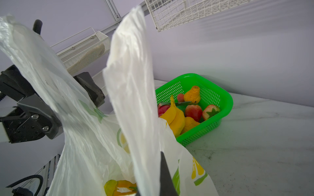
Depth to the surface at (159, 29), please. Tell me briefly.
=> From the lens, the surface at (159, 29) is about 0.300 m away.
Depth to the surface at (28, 173), please. Tell me briefly.
=> From the lens, the surface at (28, 173) is about 0.581 m away.
Depth to the green basket at (228, 100), please. Tell me briefly.
=> From the lens, the green basket at (228, 100) is about 0.311 m away.
Depth to the surface at (256, 44), please. Tell me briefly.
=> From the lens, the surface at (256, 44) is about 0.316 m away.
Depth to the surface at (194, 130), please. Tell me briefly.
=> From the lens, the surface at (194, 130) is about 0.289 m away.
